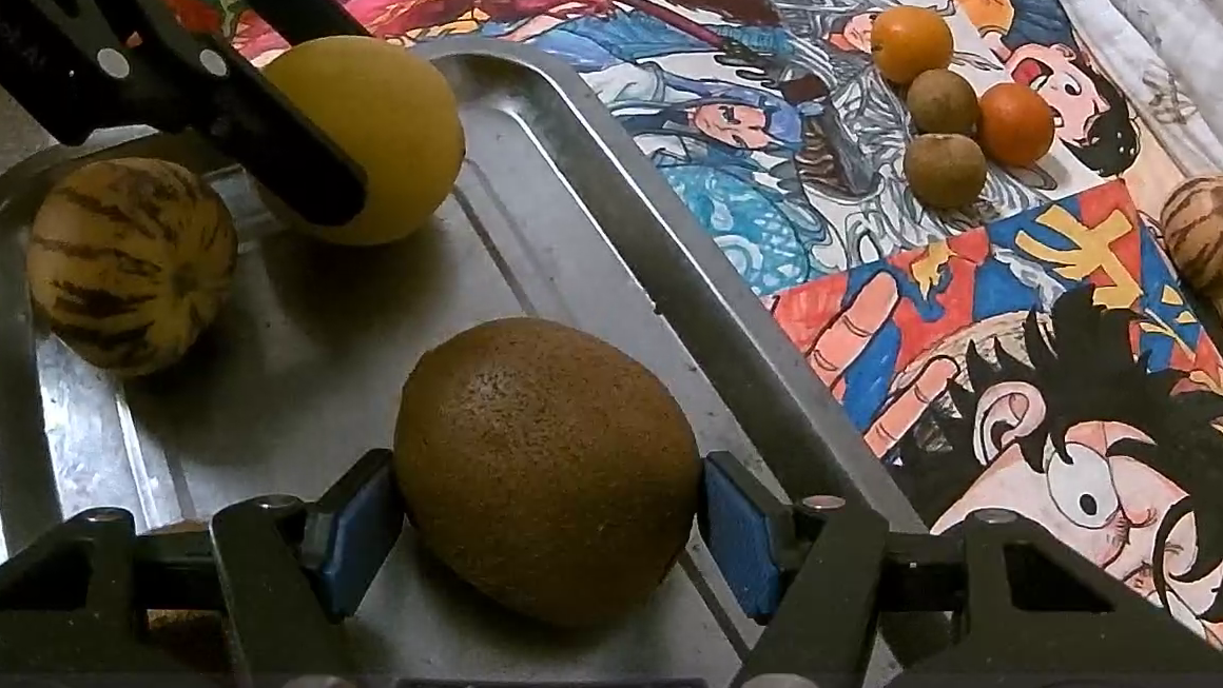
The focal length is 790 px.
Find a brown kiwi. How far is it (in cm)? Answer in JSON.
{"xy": [544, 457], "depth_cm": 12.7}
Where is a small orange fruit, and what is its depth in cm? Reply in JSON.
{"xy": [908, 39], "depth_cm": 27.8}
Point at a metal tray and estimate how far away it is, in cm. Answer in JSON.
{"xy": [562, 224], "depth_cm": 23.2}
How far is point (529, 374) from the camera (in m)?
0.135
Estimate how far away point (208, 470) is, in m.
0.176
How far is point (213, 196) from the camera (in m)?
0.179
